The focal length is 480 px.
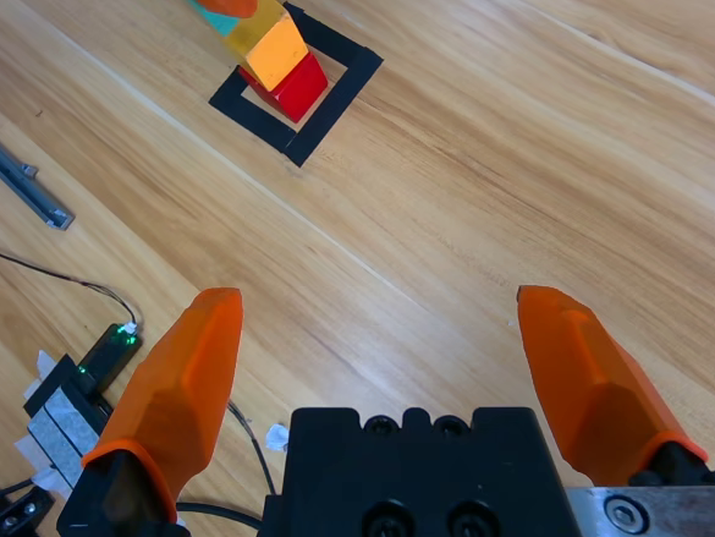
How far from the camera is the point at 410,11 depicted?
361 mm

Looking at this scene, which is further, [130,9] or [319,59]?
[130,9]

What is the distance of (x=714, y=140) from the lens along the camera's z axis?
0.297m

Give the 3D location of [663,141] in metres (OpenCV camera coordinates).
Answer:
(0.196, -0.081, 0.304)

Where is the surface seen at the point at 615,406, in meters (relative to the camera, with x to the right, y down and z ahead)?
(0.054, 0.029, 0.099)

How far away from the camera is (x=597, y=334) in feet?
0.366

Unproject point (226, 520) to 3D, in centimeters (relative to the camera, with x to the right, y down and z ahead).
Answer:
(-9.0, 17.4, 32.6)

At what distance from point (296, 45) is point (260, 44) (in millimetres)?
30

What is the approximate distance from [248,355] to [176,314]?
6.7 cm

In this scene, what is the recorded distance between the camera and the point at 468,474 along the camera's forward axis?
0.072 m

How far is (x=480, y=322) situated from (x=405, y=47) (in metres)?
0.209

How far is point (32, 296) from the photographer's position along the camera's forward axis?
39.5cm

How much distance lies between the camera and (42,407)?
0.353m

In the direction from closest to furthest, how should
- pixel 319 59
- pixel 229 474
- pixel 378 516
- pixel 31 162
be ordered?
1. pixel 378 516
2. pixel 229 474
3. pixel 319 59
4. pixel 31 162

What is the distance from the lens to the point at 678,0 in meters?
0.316

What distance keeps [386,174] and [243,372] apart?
0.175 meters

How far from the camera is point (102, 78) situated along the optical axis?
418 mm

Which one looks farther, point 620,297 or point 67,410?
point 67,410

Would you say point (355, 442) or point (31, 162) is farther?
point (31, 162)

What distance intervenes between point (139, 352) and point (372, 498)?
0.339m

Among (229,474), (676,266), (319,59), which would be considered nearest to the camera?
(676,266)

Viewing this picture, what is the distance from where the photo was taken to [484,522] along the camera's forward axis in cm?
6.8

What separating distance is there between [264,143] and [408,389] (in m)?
0.212
